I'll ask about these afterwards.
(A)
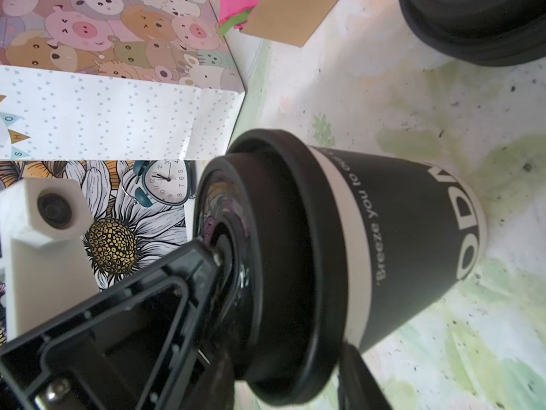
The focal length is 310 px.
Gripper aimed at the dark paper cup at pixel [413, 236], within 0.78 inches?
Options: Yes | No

No

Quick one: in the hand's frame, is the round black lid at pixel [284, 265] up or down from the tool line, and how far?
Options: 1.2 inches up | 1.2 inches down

1.2 inches up

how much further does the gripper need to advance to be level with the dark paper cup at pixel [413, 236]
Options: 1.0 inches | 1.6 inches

1.0 inches

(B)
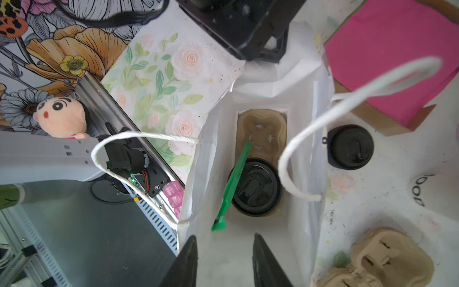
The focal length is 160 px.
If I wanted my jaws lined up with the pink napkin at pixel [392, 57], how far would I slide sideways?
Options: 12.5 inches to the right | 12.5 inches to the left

12.5 inches to the right

